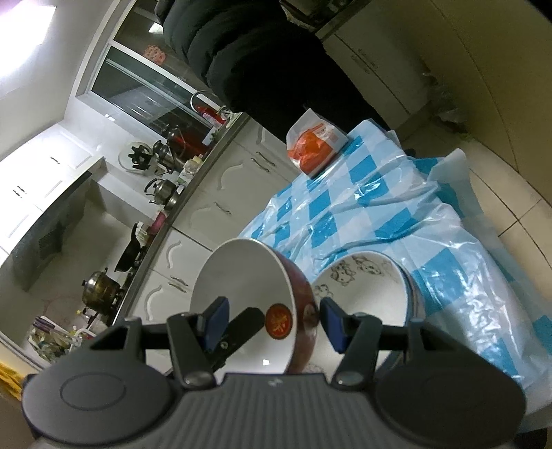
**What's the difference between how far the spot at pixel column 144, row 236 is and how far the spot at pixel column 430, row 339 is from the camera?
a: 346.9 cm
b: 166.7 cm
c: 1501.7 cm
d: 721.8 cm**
b

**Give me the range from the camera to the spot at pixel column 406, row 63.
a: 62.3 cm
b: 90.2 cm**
b

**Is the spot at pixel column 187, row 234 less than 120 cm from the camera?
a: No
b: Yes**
a

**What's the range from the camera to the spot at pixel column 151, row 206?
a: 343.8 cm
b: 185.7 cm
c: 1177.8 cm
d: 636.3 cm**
b

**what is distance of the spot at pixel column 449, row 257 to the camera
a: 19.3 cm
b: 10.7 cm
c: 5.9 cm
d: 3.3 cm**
a

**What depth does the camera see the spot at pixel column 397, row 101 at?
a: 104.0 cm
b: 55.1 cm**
a

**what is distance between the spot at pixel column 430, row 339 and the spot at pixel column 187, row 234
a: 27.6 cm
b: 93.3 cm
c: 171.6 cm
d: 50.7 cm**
c

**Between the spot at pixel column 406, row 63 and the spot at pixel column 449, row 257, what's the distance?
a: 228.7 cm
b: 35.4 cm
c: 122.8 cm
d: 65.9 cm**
c

